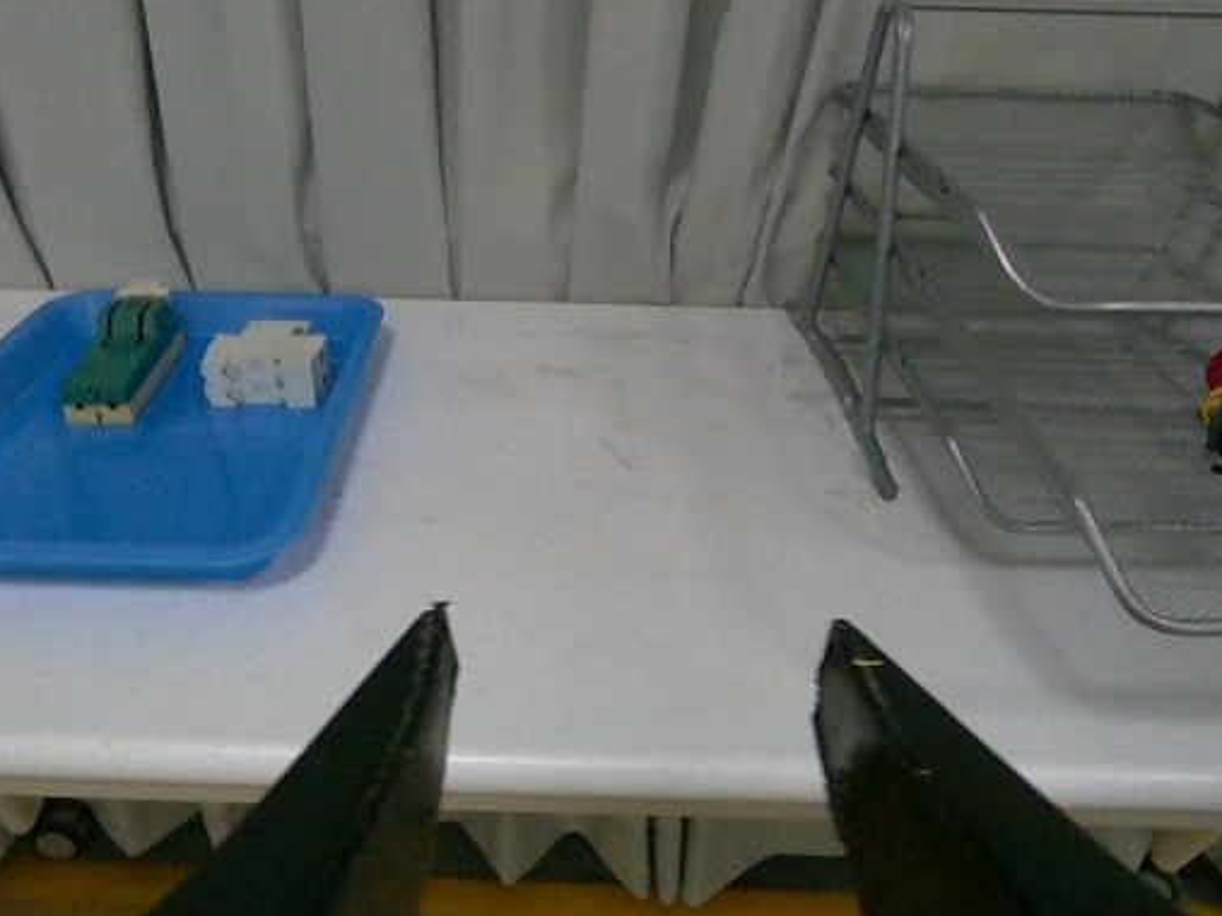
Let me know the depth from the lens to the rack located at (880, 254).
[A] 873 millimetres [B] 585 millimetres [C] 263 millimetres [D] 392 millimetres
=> [B]
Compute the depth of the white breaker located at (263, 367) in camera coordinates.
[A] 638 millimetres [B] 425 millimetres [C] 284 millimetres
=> [A]
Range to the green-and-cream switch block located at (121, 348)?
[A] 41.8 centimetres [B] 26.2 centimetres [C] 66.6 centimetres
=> [C]
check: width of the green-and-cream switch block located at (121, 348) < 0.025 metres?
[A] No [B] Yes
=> [A]
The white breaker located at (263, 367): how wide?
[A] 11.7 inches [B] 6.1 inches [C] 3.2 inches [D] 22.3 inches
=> [C]
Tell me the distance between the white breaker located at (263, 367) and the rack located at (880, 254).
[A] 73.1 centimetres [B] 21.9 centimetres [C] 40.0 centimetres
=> [C]
